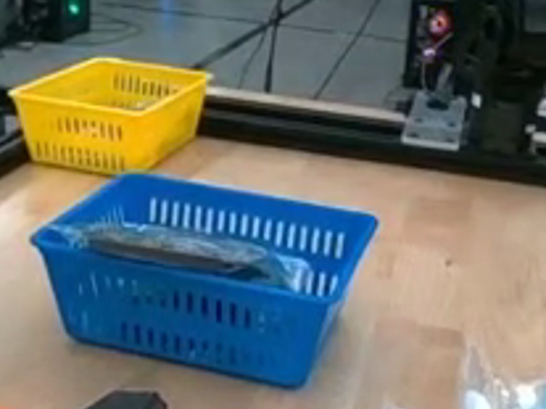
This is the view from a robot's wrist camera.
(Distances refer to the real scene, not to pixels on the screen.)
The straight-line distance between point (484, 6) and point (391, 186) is 16 cm.
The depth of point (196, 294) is 40 cm.
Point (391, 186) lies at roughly 70 cm from the camera.
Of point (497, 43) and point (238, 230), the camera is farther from point (497, 43).
